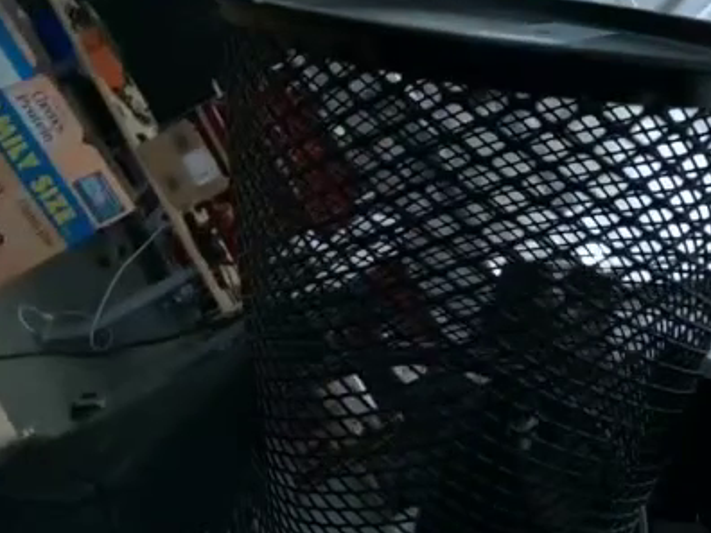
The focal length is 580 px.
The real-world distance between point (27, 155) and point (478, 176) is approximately 20.1 in.
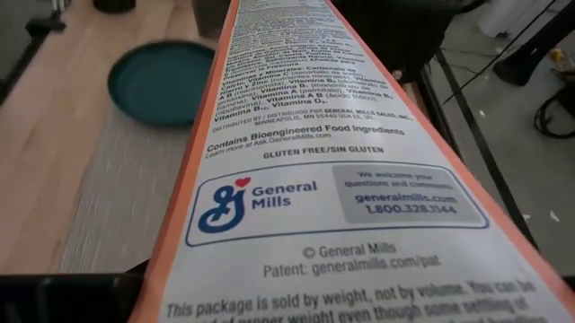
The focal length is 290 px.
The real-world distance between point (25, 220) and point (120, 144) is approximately 5.9 in.
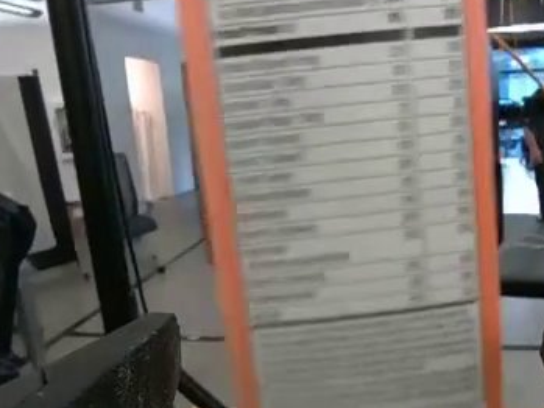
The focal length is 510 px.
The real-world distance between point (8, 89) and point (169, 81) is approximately 53.7 in.
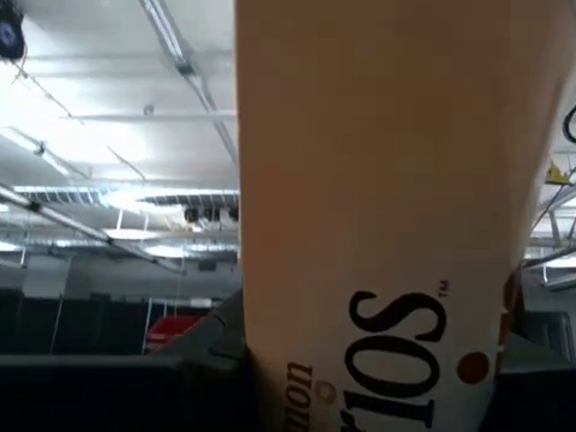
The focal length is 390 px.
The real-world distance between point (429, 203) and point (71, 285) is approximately 217.3 in.
